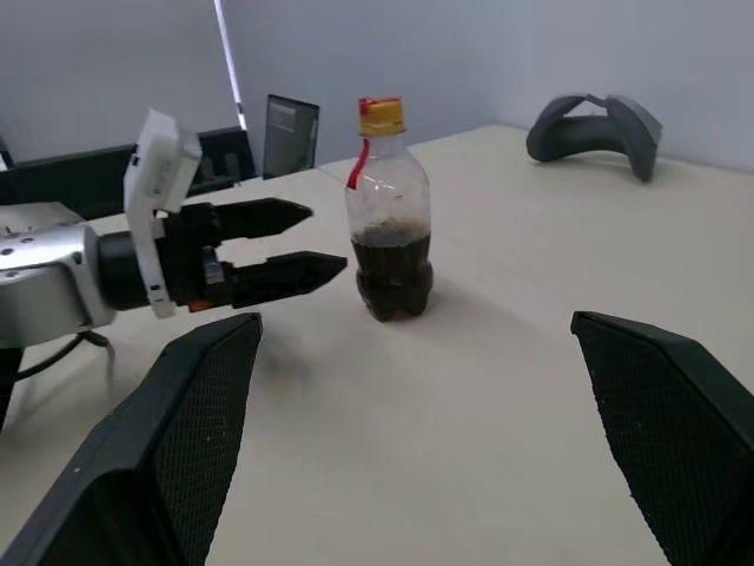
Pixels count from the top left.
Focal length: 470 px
How broad is the bottle seen at <388, 225>? Answer in cm. Format: JSON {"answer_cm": 6.0}
Roughly how long would you say the bottle seen at <388, 225> is? Answer in cm. Format: JSON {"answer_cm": 16.0}
Checking: how far is the bottle seen at <388, 225> from my camera right now? Answer in cm. Format: JSON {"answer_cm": 32.6}
